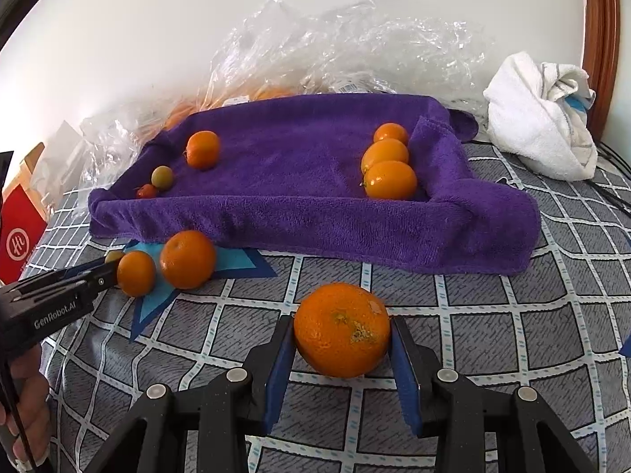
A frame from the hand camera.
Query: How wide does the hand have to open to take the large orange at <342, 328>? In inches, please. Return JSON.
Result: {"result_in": 1.5}
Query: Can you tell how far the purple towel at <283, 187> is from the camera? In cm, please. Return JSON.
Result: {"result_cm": 21.6}
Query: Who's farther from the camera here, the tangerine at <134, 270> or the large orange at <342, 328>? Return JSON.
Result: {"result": "tangerine"}
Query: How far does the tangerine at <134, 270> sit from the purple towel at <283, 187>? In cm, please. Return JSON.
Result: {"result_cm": 13.3}
